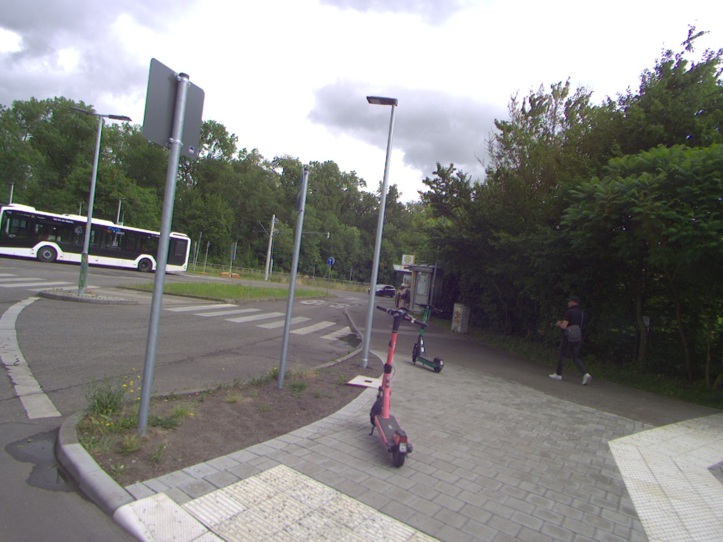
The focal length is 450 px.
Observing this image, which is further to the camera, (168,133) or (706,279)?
(706,279)

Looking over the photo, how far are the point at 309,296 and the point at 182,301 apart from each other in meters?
13.6

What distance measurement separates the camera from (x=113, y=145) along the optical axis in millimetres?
75638

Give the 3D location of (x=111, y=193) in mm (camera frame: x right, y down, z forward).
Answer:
(-28590, -8422, 51042)

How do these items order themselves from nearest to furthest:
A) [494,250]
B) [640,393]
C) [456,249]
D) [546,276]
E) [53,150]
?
[640,393] → [546,276] → [494,250] → [456,249] → [53,150]

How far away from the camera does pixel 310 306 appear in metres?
22.5

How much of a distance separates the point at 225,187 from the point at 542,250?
71.8 meters

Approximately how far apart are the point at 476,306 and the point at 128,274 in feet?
68.9

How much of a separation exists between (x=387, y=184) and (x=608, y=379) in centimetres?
692

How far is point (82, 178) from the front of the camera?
5010cm

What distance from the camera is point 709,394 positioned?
9309 mm

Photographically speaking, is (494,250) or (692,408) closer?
(692,408)

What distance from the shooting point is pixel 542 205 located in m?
14.2

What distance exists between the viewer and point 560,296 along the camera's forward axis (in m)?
13.6

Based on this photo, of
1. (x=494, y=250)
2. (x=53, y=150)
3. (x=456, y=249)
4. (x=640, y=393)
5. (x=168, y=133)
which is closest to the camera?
(x=168, y=133)

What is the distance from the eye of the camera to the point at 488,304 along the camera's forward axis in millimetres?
19727

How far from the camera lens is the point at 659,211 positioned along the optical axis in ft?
28.1

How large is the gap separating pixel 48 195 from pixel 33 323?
2767 inches

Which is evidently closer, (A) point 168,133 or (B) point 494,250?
(A) point 168,133

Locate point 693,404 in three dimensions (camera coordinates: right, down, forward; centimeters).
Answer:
(627, 243, 839)

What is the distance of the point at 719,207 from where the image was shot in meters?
8.40

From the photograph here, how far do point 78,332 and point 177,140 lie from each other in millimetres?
6374

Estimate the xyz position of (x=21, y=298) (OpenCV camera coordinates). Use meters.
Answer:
(-8.93, 0.70, 11.66)
